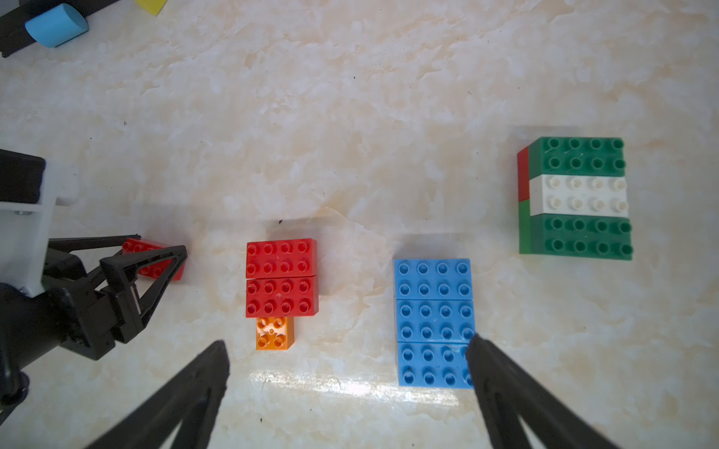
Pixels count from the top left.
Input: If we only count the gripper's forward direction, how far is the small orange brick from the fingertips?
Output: 10.8 cm or so.
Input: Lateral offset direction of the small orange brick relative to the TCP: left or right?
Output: Left.
